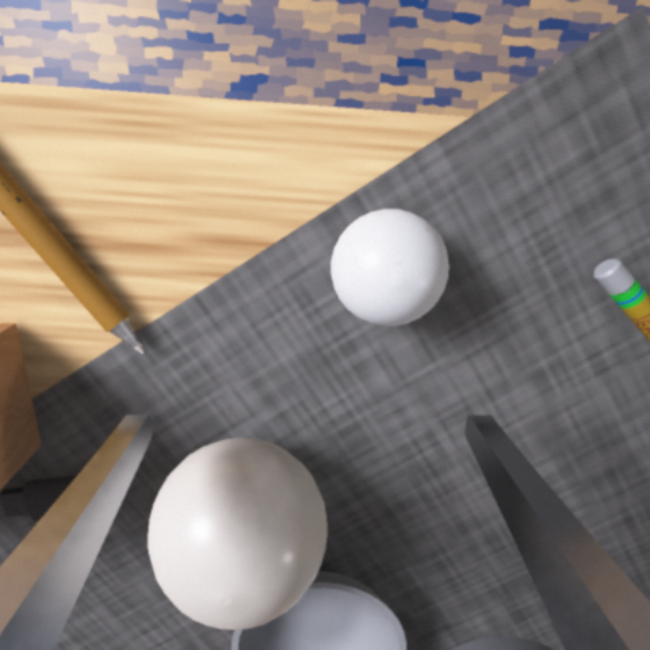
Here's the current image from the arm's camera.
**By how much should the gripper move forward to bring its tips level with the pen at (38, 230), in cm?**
4.1 centimeters.

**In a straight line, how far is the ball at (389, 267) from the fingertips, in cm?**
5.5 centimeters.

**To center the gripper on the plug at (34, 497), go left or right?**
Left.

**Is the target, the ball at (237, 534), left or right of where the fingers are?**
Left.

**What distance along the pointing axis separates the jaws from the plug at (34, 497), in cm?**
4.0 centimeters.

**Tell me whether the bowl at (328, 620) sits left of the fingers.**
No.

